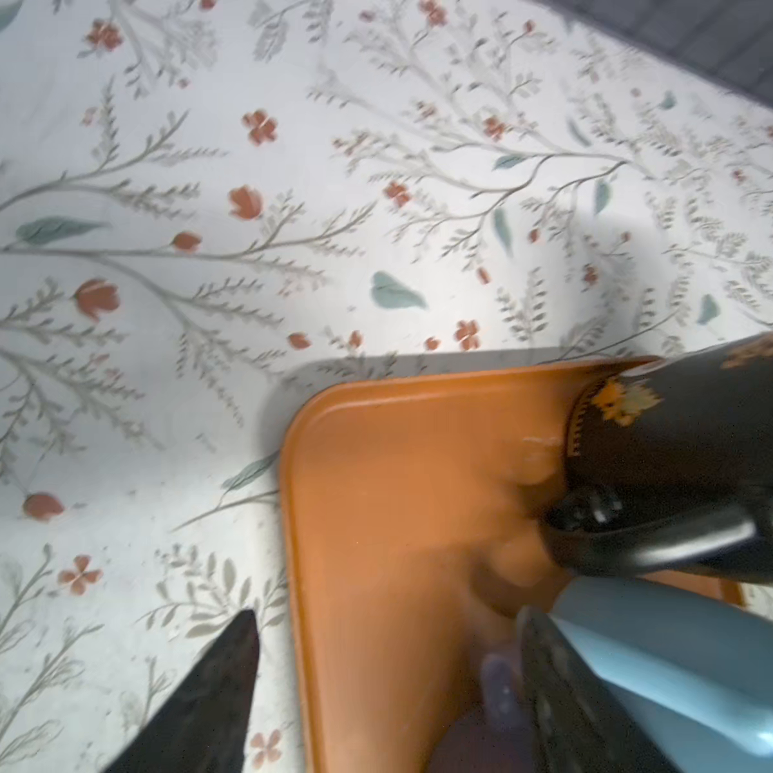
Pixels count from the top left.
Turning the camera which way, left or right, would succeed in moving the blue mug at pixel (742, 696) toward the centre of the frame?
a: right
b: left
a

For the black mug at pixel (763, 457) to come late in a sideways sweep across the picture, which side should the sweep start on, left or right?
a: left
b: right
a

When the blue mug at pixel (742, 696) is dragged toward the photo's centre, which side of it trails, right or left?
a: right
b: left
a

